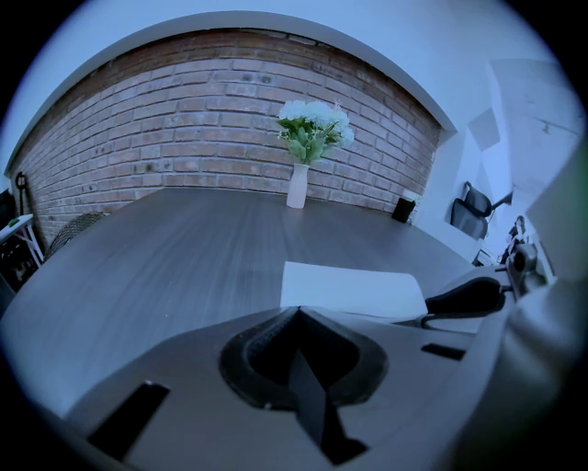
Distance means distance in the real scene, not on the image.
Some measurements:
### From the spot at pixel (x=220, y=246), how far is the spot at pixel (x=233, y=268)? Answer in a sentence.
Going straight from the spot at pixel (x=220, y=246) to the spot at pixel (x=233, y=268) covers 5 cm.

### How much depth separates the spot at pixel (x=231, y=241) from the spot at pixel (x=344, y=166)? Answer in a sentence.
The front-to-back separation from the spot at pixel (x=231, y=241) back to the spot at pixel (x=344, y=166) is 35 cm.

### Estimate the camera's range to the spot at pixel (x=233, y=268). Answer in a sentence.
Along the camera's viewing axis, the spot at pixel (x=233, y=268) is 16 cm out.

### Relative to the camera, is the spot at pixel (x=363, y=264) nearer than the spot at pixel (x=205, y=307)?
No

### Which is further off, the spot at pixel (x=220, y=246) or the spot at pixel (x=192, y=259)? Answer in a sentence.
Comparing how far the spot at pixel (x=220, y=246) and the spot at pixel (x=192, y=259) are from the camera, the farther is the spot at pixel (x=220, y=246).

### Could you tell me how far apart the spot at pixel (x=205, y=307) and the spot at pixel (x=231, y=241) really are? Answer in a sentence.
Going straight from the spot at pixel (x=205, y=307) to the spot at pixel (x=231, y=241) covers 12 cm.

